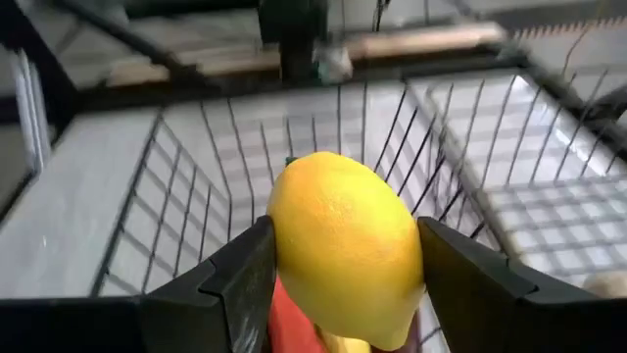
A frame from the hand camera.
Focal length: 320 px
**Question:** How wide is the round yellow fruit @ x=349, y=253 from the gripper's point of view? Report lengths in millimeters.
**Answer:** 48 mm

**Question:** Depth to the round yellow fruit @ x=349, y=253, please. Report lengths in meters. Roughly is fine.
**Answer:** 0.09 m

